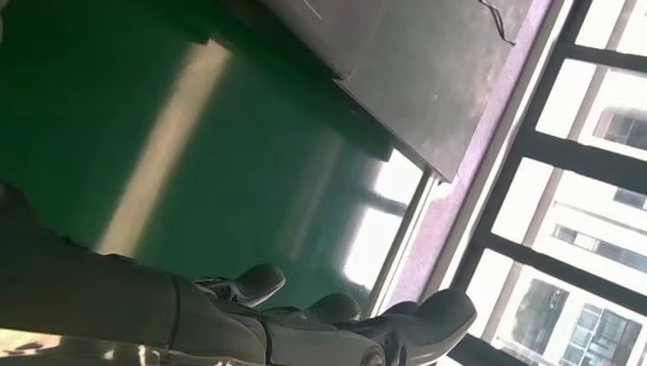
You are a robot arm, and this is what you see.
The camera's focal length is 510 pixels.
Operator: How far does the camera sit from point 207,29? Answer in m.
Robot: It's 0.382 m away.
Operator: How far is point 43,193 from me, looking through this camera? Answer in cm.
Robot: Estimated at 33.1 cm.
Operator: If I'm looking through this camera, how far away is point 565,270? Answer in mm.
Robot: The camera is 2163 mm from point 565,270.
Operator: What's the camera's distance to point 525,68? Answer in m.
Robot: The camera is 2.268 m from point 525,68.
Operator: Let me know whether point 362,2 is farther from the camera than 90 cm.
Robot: no
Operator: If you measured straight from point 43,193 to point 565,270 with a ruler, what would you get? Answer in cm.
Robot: roughly 224.4 cm
